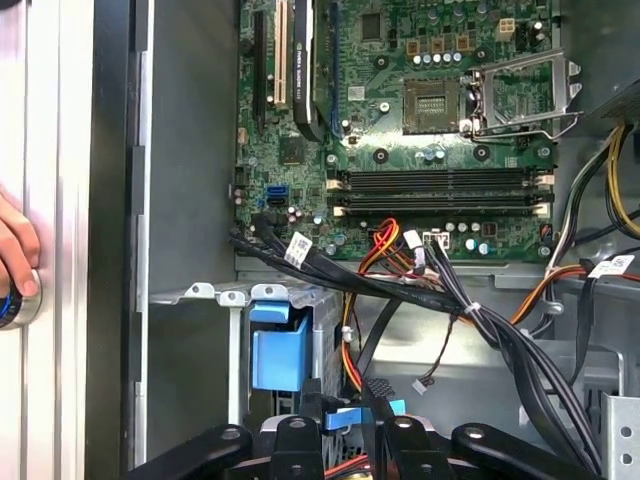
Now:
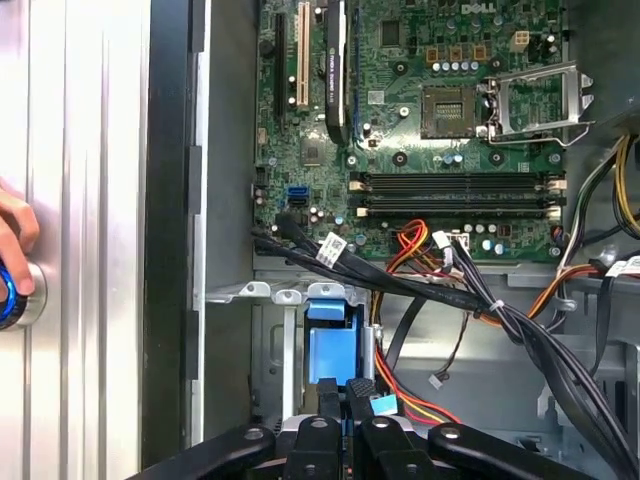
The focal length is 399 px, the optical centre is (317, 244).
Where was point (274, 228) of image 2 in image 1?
[252, 228]
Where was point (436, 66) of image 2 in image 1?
[417, 59]
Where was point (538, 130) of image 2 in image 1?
[525, 122]
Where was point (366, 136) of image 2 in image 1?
[346, 133]
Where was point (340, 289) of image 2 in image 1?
[284, 291]
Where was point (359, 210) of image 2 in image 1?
[335, 209]
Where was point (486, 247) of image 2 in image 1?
[470, 247]
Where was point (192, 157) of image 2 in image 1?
[135, 157]
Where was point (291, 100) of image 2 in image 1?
[269, 98]
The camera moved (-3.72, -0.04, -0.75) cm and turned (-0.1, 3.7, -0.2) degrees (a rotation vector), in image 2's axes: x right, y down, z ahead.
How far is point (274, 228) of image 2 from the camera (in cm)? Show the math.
Match in image 1: (252, 228)
Lens distortion: small
With the camera's turn undone = (252, 228) rotated by (0.1, -3.7, 0.2) degrees = (225, 227)
Shift in x = 225 - 274 = -49 px
Pixels from centre = 225 - 317 = -92 px
Depth = (focal length * move right - pixels from centre * move ahead) / shift = (399 * (-3.72) - (-92) * (-0.75)) / (-49) = (-1484.28 - 69) / (-49) = -1553.28 / (-49) = 31.7 cm
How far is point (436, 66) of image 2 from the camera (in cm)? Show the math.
Match in image 1: (417, 59)
Lens distortion: small
With the camera's turn undone = (417, 59) rotated by (0.1, -3.7, 0.2) degrees = (391, 61)
Shift in x = 391 - 436 = -45 px
Pixels from centre = 391 - 317 = 74 px
Depth = (focal length * move right - pixels from centre * move ahead) / shift = (399 * (-3.72) - 74 * (-0.75)) / (-45) = (-1484.28 - (-55.5)) / (-45) = -1428.78 / (-45) = 31.8 cm
